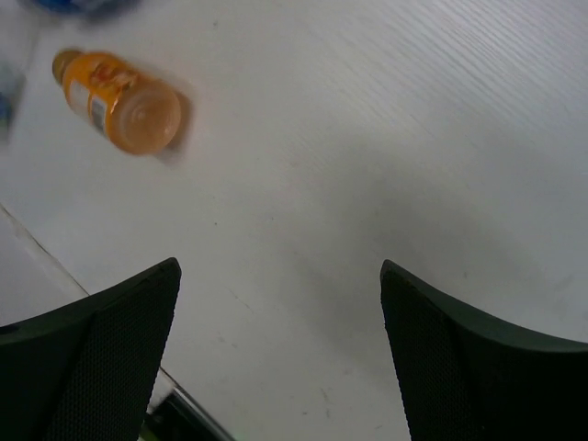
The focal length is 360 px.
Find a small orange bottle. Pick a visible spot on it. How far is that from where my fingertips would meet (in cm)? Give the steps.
Where the fingertips would meet: at (278, 266), depth ≈ 14.9 cm
Small orange bottle: at (131, 106), depth ≈ 26.5 cm
Ahead = object depth - fingertip depth = 26.5 - 14.9 = 11.6 cm
Right of the fingertips ≈ -11.4 cm
Down from the fingertips ≈ -10.5 cm
Total distance = √(ahead² + right² + down²) = √(11.6² + (-11.4)² + (-10.5)²) = 19.4 cm
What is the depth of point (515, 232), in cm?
25.6
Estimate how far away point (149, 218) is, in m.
0.367
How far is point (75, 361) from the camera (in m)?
0.079
